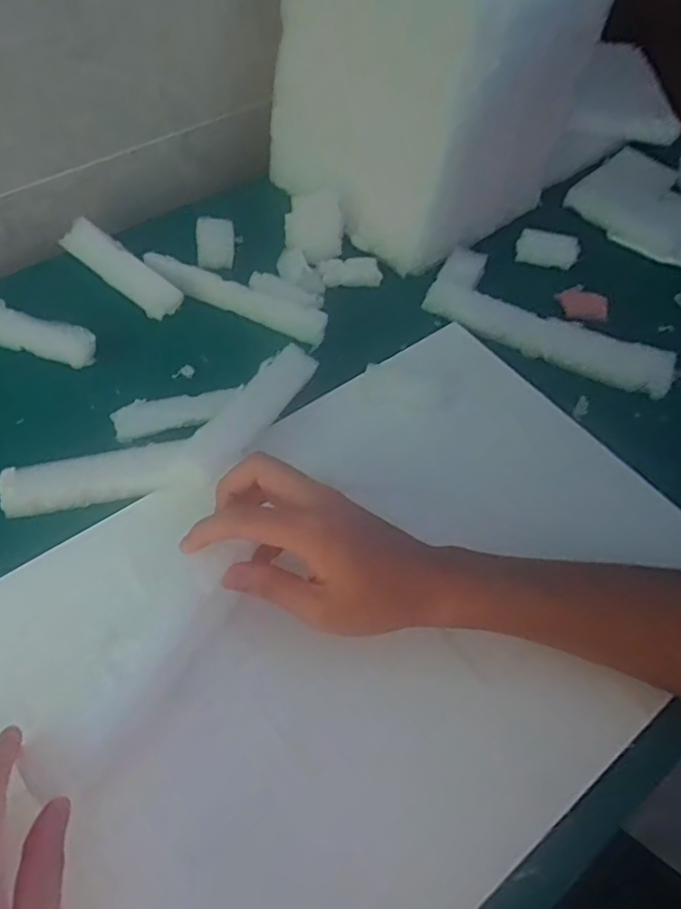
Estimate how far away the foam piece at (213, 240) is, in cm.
59.1
